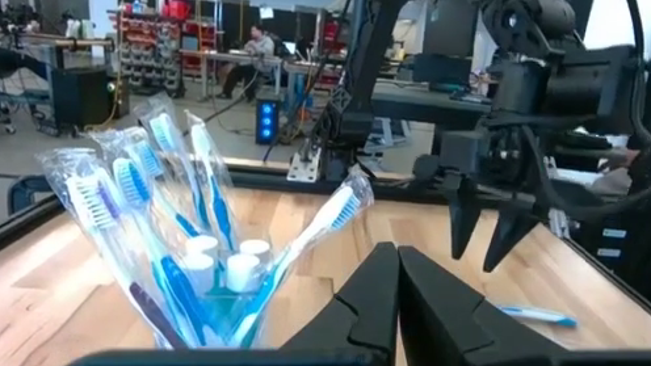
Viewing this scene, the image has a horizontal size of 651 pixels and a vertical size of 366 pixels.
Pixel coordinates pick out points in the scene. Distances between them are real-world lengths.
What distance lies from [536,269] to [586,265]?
0.284 ft

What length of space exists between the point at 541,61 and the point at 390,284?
383 millimetres

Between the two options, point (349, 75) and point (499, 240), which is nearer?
point (499, 240)

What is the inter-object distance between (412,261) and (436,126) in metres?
1.046

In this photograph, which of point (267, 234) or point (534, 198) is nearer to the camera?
point (534, 198)

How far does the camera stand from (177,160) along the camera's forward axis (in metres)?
0.360

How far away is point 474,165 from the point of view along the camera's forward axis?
1.233ft

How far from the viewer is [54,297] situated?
418 millimetres

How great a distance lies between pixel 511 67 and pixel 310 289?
0.311 metres

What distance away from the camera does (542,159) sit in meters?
0.371

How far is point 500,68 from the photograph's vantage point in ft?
1.382

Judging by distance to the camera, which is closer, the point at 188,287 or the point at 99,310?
the point at 188,287

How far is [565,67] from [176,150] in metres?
0.356

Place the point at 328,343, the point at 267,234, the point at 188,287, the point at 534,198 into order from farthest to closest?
the point at 267,234 → the point at 534,198 → the point at 188,287 → the point at 328,343

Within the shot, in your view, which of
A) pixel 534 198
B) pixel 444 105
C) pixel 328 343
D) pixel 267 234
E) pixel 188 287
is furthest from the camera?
pixel 444 105

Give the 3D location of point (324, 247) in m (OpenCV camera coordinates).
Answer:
(0.000, 0.086, 0.568)

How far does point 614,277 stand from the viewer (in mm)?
538

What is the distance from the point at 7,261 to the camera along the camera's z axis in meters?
0.468

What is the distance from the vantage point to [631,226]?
0.754 meters

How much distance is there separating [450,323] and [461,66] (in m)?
1.228

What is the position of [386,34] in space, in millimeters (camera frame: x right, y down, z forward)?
(90, -217, 617)

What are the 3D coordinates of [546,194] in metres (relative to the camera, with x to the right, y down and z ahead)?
(0.195, 0.010, 0.359)

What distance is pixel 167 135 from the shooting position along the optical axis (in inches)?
13.92
